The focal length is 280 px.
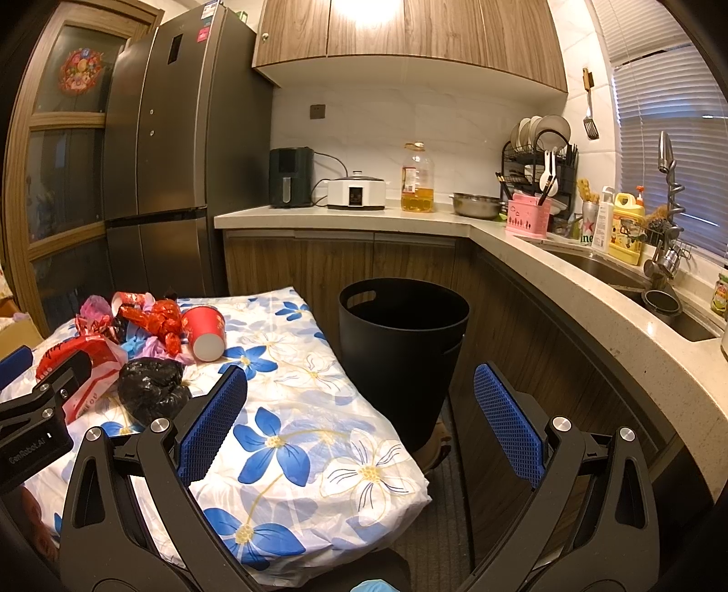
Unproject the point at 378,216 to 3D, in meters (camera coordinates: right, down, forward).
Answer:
(0.061, -0.252, 0.931)

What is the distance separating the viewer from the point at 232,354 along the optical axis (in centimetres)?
40.0

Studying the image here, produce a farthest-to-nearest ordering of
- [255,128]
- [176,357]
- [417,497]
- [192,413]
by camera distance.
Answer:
[255,128] → [176,357] → [417,497] → [192,413]

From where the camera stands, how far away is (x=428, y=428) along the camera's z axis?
48.6cm

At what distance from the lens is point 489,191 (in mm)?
1363

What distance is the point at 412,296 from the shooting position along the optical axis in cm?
56.9

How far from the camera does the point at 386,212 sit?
1094mm

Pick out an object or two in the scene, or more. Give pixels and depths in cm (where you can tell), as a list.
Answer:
- sink (637,285)
- whole black bin (403,351): 37.3 cm

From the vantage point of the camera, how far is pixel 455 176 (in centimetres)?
136.3

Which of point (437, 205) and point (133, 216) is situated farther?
point (437, 205)

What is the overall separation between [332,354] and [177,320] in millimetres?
271

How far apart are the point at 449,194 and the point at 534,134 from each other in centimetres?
59.6

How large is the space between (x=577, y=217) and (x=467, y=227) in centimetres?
56.8

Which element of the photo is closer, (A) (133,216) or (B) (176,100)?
(B) (176,100)

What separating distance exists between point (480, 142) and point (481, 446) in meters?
1.442

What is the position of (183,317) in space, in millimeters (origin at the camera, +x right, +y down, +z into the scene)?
(-293, 45, 391)

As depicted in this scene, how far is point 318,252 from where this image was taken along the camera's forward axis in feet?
3.318

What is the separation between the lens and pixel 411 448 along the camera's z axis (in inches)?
19.37
